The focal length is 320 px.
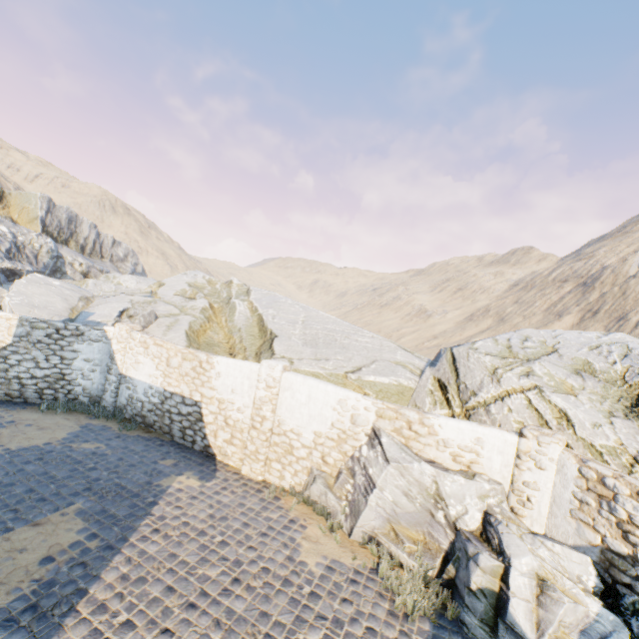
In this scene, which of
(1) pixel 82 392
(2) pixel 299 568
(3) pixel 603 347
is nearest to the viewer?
(2) pixel 299 568

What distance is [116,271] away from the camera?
3100 centimetres

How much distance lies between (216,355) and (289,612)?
658cm

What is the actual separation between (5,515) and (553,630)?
31.1ft

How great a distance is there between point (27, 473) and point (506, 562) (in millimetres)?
10069

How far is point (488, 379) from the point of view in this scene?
8.52m

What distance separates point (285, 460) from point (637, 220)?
89.0 m

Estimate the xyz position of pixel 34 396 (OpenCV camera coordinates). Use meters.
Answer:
(-10.01, 2.72, 11.22)

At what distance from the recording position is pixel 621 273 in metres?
42.2

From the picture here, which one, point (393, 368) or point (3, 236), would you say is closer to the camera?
point (393, 368)

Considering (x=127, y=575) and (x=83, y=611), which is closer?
(x=83, y=611)

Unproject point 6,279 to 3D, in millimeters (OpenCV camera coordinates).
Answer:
(-18553, -2397, 18938)

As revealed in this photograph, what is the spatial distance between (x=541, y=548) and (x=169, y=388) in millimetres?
10206

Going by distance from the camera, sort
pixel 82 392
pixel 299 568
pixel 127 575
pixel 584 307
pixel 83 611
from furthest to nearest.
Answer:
pixel 584 307 → pixel 82 392 → pixel 299 568 → pixel 127 575 → pixel 83 611

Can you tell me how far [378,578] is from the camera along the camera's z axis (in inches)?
241

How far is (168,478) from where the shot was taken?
320 inches

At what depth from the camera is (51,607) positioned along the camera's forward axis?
4.55 meters

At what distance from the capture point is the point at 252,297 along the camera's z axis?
18.6 m

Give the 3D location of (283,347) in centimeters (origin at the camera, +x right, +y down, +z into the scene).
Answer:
(-147, 115, 1291)

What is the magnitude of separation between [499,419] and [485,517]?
2.41 meters

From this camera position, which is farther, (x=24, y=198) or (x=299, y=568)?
(x=24, y=198)

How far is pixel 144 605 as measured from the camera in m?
4.80

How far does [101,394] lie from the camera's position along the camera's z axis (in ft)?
38.4
